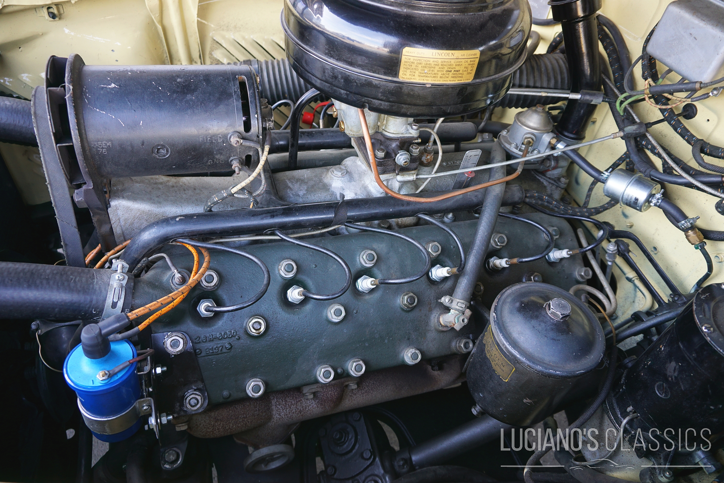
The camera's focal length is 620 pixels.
the hose clamp at <116, 292> estimated length (mm)	55
